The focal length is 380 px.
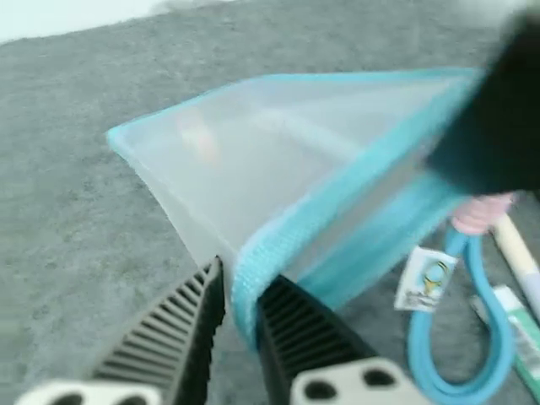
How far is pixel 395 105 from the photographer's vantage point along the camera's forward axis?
25.1 cm

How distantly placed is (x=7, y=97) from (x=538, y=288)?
0.35 metres

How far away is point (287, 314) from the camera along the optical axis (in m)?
0.10

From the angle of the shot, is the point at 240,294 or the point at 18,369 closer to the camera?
the point at 240,294

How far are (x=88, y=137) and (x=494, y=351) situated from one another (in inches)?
10.32

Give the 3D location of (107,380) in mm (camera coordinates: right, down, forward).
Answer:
(-32, 34, 75)

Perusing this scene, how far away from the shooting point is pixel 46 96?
0.898ft

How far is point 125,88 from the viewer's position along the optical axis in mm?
275

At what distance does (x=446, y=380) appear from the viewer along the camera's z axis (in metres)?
0.17

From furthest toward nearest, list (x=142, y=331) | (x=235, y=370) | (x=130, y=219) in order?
1. (x=130, y=219)
2. (x=235, y=370)
3. (x=142, y=331)

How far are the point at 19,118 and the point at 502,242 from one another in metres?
0.31

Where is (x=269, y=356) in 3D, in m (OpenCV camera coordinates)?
(0.000, 0.035, 0.089)

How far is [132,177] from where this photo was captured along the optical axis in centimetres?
23.6

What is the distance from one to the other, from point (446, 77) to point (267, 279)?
225 mm

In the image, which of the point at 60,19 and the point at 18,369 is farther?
the point at 60,19

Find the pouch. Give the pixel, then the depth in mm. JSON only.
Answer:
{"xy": [279, 161], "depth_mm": 227}

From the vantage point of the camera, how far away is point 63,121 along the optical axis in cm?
26.1

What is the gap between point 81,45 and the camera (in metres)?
0.30
